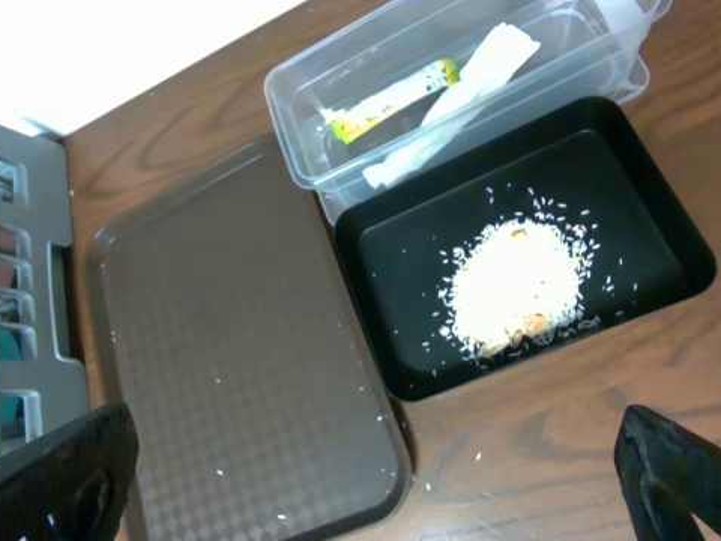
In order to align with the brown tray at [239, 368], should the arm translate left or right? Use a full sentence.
Measured against the claw, the brown tray at [239, 368] lies left.
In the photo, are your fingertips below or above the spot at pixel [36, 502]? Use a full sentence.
The fingertips appear above the spot at pixel [36, 502] in the photo.
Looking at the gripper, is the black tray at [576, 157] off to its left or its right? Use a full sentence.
To reach the black tray at [576, 157], the hand has to go right.
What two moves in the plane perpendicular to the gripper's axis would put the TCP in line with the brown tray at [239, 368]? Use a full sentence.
To center the brown tray at [239, 368] on the tool axis, the gripper moves 13.5cm to the left and 22.9cm down.
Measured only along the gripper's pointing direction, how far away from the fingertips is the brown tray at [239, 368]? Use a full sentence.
Along the tool axis, the brown tray at [239, 368] sits beyond the tool tip by 33.7cm.
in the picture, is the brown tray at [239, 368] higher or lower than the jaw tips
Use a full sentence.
The brown tray at [239, 368] is higher in the picture.
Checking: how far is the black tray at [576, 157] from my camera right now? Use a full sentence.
The black tray at [576, 157] is at a depth of 44.1cm.
